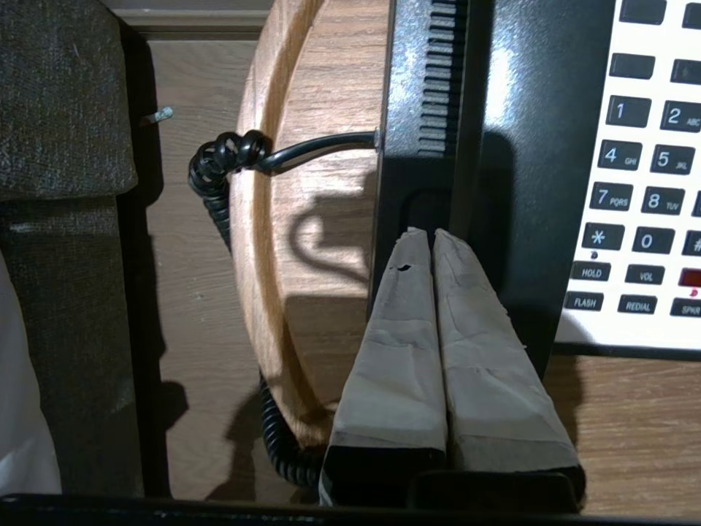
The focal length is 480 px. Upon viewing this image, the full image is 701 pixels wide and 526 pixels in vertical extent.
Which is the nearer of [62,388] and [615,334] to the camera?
[615,334]

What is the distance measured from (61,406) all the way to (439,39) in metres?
0.592

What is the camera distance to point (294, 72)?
0.679 ft

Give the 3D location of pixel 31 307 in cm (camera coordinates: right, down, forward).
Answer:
(-33.6, 4.7, 51.8)

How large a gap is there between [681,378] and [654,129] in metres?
0.132

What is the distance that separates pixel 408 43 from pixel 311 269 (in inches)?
4.10

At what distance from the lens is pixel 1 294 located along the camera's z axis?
476 millimetres

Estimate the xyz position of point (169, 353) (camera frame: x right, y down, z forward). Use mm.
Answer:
(-312, 158, 836)

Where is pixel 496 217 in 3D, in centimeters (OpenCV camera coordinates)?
(5.1, -1.6, 15.8)

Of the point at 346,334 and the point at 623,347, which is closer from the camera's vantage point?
the point at 623,347

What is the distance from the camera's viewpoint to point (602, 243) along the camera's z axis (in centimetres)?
17.4

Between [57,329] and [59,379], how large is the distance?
0.057m

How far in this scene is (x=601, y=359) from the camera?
21.9cm

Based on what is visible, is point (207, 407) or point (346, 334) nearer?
point (346, 334)

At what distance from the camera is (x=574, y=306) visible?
18.3cm

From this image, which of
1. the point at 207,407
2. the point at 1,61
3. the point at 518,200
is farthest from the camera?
the point at 207,407

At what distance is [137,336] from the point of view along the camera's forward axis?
829mm

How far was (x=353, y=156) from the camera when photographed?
20.8 centimetres

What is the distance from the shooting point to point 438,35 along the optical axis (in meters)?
0.156

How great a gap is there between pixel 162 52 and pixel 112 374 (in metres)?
0.519

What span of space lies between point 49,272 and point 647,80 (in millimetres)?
592

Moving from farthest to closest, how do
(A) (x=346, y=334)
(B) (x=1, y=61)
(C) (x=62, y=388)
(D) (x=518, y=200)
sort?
(C) (x=62, y=388), (B) (x=1, y=61), (A) (x=346, y=334), (D) (x=518, y=200)

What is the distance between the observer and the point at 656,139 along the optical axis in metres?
0.162
